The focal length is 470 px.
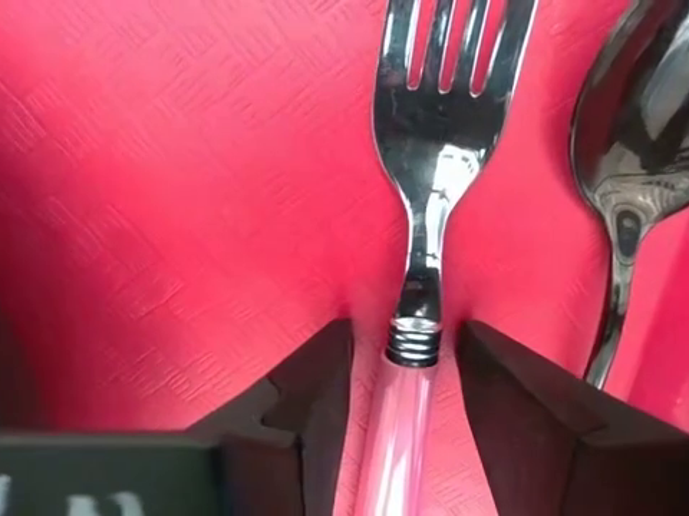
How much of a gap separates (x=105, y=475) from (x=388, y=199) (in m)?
0.068

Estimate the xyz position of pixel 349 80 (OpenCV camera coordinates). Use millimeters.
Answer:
(1, -32, 85)

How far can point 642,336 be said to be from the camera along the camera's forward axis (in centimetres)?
10.1

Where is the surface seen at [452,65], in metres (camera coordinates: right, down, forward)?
(0.019, -0.034, 0.082)

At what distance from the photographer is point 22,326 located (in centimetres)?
10.2

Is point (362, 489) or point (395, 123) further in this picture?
point (362, 489)

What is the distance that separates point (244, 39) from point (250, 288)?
47mm

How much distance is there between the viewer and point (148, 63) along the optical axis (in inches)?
3.28

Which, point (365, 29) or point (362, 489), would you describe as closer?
point (365, 29)

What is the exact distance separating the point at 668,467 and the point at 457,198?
0.055 m

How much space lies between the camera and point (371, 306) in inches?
3.79

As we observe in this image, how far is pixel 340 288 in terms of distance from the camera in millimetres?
97

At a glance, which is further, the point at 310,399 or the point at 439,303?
the point at 439,303

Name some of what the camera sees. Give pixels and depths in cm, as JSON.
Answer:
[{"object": "pink handle", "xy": [399, 429], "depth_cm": 9.7}, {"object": "dark spoon", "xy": [658, 129], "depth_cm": 8.3}, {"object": "fork", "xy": [437, 171], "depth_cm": 8.6}]

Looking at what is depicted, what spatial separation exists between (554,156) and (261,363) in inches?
2.87

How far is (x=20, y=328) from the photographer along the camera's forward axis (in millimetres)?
102

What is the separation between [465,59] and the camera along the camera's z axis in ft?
0.267

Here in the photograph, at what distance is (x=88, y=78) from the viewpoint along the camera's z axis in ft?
0.277
